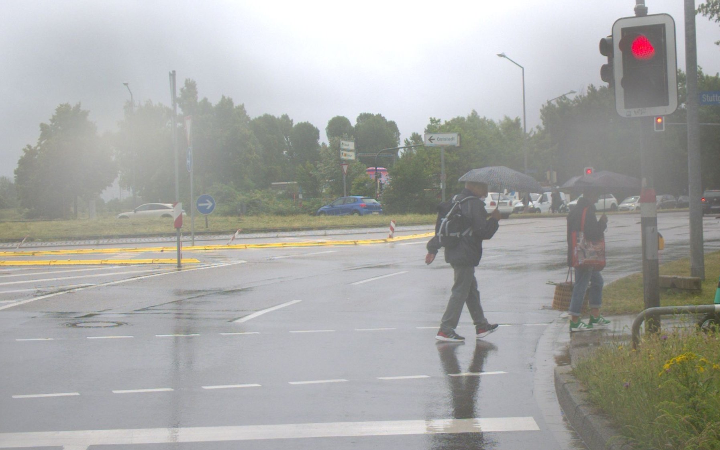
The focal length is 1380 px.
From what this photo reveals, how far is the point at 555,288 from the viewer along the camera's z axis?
48.2 ft

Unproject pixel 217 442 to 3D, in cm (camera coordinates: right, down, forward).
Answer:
(-88, 133, 845)

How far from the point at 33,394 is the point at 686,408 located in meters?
5.25

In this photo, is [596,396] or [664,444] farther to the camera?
[596,396]

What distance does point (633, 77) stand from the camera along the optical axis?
13608 millimetres

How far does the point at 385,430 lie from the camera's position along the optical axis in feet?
29.2

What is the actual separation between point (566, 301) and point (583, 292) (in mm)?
212

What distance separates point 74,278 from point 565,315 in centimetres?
1089

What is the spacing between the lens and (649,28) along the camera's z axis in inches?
534

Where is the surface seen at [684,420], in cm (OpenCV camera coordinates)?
(151, 91, 642)

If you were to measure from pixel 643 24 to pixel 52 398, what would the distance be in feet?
22.5

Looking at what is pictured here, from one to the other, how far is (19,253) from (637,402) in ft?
84.8

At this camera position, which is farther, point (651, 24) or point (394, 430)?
point (651, 24)

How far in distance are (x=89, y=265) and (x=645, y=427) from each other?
2102 centimetres

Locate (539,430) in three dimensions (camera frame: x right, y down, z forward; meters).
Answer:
(1.17, 1.33, 8.96)

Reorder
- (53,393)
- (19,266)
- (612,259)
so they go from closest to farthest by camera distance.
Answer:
(53,393)
(612,259)
(19,266)

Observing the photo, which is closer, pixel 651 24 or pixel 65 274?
pixel 651 24

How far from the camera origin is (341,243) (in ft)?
112

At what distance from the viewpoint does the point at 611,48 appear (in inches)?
546

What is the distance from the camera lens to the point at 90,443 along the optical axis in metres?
8.52

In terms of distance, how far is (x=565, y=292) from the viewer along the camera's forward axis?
48.8 feet

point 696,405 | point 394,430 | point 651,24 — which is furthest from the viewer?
point 651,24

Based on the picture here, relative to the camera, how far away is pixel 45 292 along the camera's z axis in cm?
2043
